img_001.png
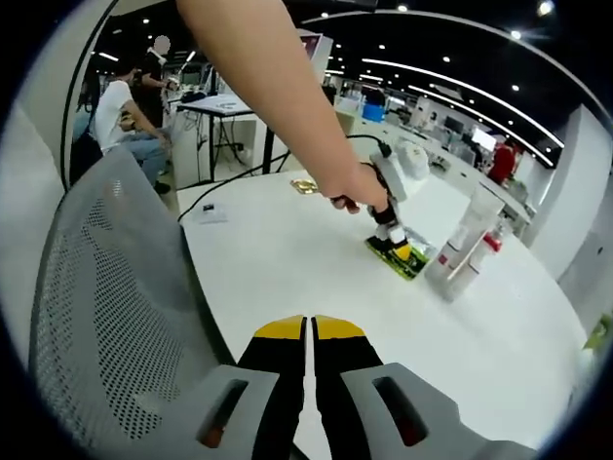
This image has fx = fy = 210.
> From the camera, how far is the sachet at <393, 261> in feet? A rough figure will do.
1 foot.
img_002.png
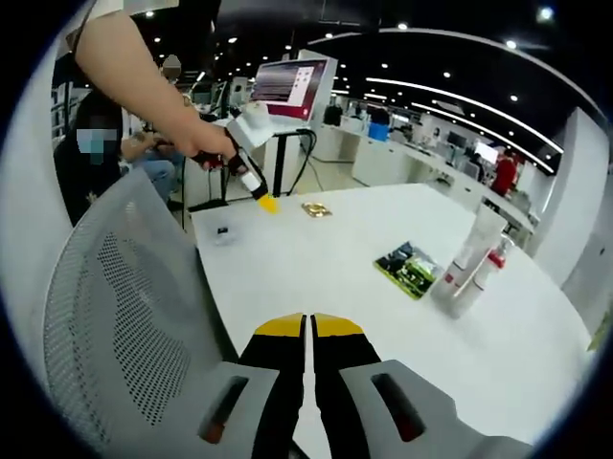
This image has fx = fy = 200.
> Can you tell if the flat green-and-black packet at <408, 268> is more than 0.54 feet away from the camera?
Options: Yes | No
Yes
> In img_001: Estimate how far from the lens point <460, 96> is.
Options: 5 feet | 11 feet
11 feet
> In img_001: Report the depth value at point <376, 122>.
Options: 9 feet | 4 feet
9 feet
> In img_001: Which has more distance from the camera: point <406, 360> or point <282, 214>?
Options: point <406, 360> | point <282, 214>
point <282, 214>
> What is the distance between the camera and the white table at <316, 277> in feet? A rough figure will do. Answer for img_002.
1 foot.
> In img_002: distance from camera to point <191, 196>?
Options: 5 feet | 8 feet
5 feet
